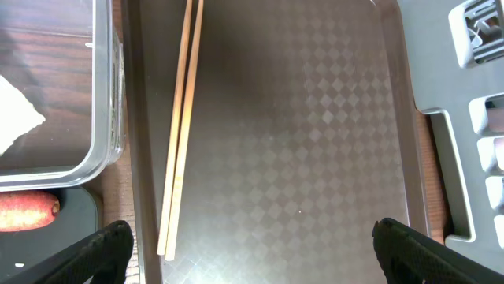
Query: How far does the white tissue seen at (20,117) sit to either side of the jaws?
Result: Left: 0.176 m
Query: I'd like to know the vertical offset, gripper frame, from my fingers' line to the white tissue seen at (20,117).
Result: Up: 0.005 m
Query: the depth at the white tissue seen at (20,117)?
Result: 0.191 m
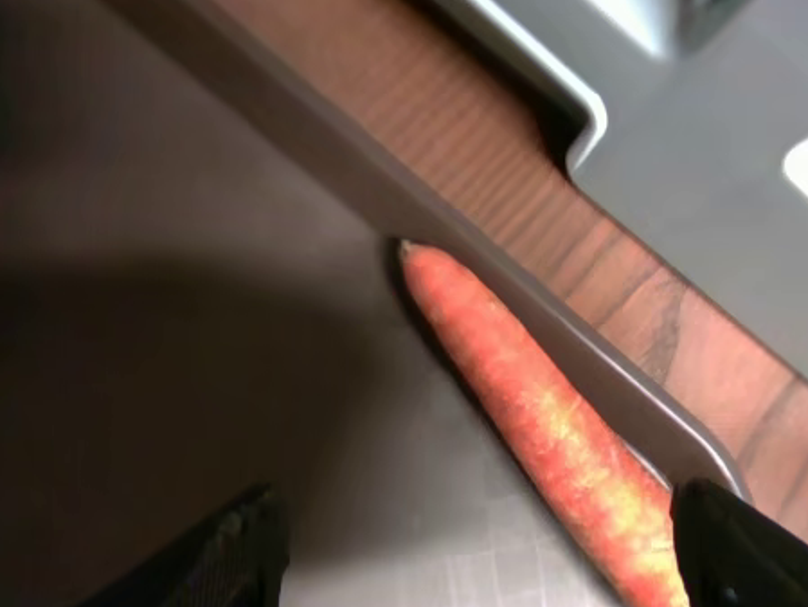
Query: How far does the carrot seen at (605,494) sit to either side of the jaws?
Result: Right: 0.031 m
Query: the depth at the carrot seen at (605,494)?
Result: 0.143 m
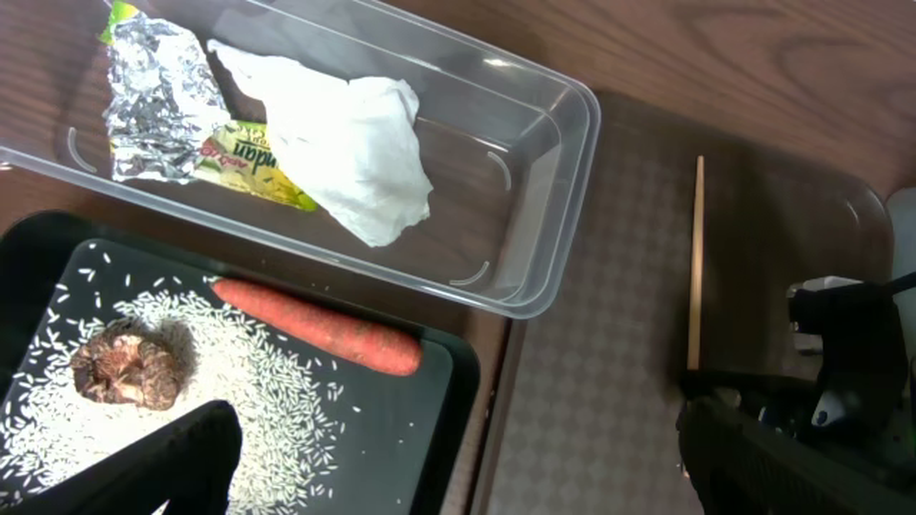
Query: How far does the white tissue seen at (341,138) sit to either side of the jaws?
Result: Left: 0.075 m
Query: the depth at the foil wrapper seen at (166,112)?
Result: 0.282 m
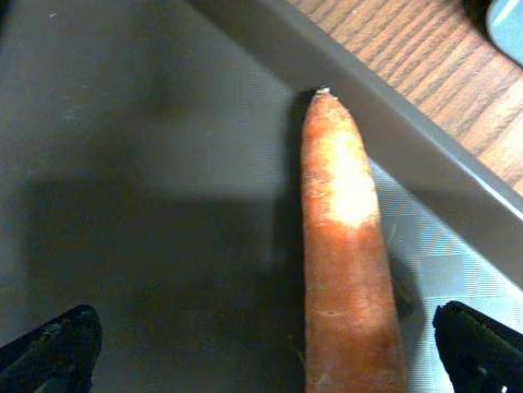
Query: How far does the carrot seen at (354,354) sit to either side of the jaws?
Result: Right: 0.020 m
Query: the depth at the carrot seen at (354,354)?
Result: 0.079 m
